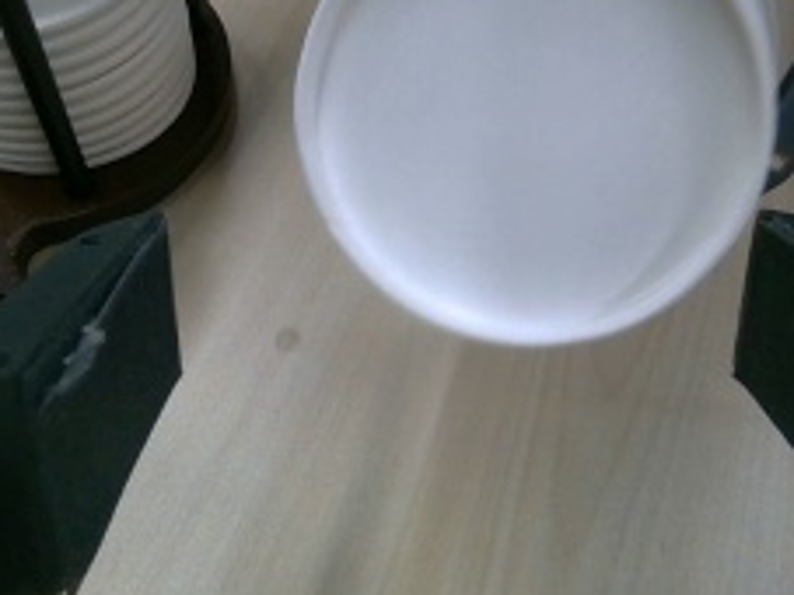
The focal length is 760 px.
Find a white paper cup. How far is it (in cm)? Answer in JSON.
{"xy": [536, 75], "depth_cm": 8.6}
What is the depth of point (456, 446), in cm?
18.2
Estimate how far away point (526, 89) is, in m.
0.087
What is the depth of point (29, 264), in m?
0.195
